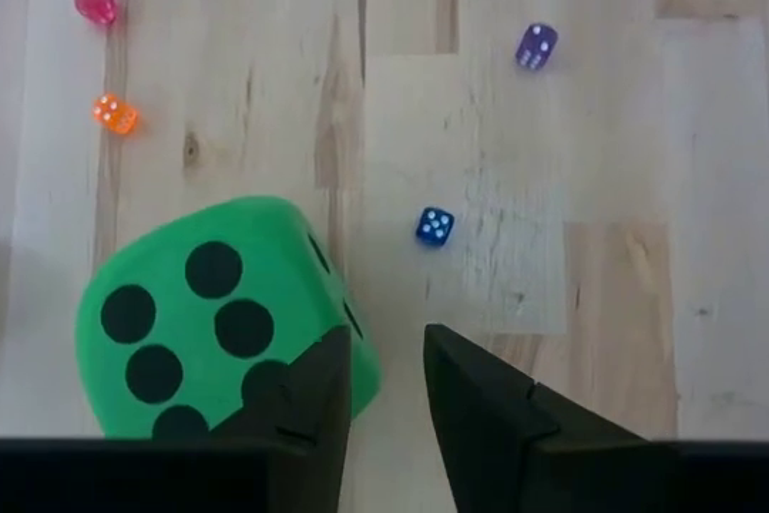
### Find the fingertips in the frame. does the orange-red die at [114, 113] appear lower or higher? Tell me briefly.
The orange-red die at [114, 113] is higher in the frame.

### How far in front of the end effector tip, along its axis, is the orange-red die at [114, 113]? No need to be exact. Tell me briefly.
13cm forward.

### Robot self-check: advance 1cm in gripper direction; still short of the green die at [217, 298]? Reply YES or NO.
YES

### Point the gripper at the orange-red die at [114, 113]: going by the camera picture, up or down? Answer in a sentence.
The gripper should go up.

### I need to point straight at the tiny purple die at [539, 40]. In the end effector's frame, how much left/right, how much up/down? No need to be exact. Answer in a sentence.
The gripper should go 7cm right and 8cm up.

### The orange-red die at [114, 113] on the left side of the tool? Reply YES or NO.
YES

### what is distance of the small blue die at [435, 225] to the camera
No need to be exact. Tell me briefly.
20cm.

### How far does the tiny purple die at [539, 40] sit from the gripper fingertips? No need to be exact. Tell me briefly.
Roughly 16cm.

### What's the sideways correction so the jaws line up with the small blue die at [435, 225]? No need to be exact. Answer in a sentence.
It's 3cm right.

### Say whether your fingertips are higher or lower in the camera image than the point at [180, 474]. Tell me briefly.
The fingertips are higher in the camera image.

